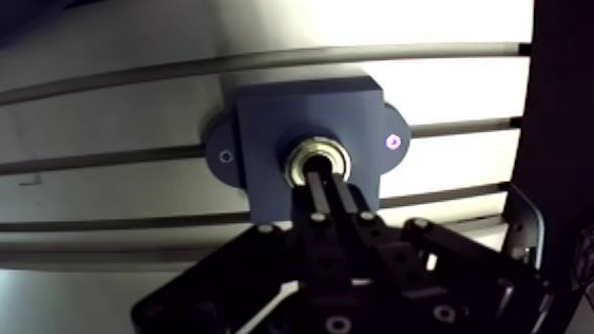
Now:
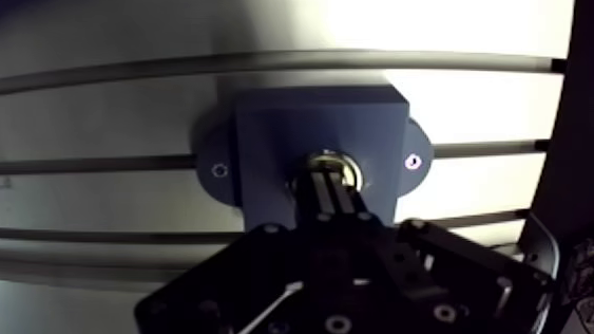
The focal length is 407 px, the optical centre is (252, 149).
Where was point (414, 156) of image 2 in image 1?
[393, 137]
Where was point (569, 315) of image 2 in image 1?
[579, 300]
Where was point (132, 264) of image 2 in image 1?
[152, 247]
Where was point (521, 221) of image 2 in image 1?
[503, 193]
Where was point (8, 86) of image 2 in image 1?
[37, 92]
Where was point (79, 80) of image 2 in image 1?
[101, 85]
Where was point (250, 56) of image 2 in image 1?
[247, 57]
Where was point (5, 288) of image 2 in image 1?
[34, 277]
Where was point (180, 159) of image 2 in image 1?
[191, 148]
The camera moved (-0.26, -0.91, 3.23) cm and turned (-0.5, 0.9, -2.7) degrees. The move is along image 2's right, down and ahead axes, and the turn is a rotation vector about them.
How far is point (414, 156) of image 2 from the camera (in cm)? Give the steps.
Match in image 1: (393, 137)
Lens distortion: too large to triangulate
Depth by eye ≈ 19.0 cm
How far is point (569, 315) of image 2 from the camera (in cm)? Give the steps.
Match in image 1: (579, 300)
Lens distortion: too large to triangulate
Depth by eye ≈ 154.6 cm
